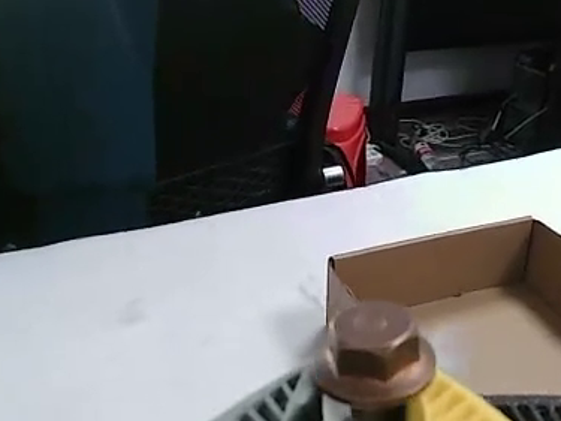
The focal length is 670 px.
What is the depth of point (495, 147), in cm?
247.0
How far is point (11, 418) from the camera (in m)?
0.338
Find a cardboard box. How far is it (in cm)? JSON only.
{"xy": [521, 316], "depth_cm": 42.3}
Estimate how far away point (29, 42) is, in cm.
45.0
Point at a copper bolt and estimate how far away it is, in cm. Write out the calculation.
Location: (379, 361)
Edges: (321, 390), (416, 329)
Span in pixels = sqrt((416 - 321)^2 + (390 - 329)^2) = 113 px
Real span ≈ 1.9 cm
Depth = focal length * real span / span in pixels = 670 * 1.9 / 113 = 11.3 cm
